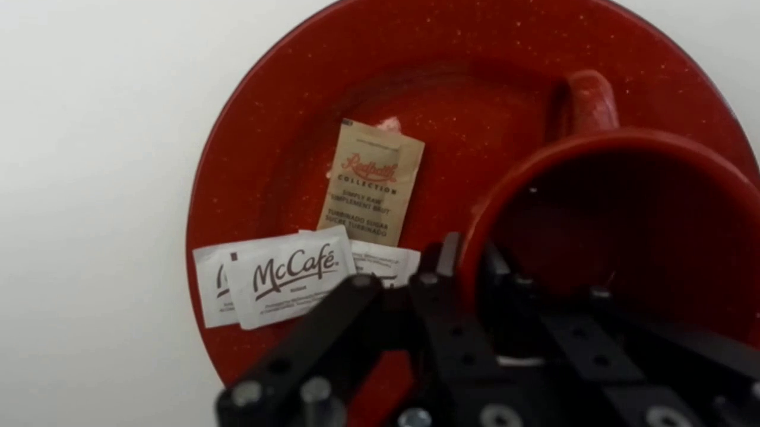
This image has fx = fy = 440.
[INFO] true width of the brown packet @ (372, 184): 4.4cm
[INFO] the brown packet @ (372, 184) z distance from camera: 22.0cm
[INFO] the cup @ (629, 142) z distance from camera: 12.2cm
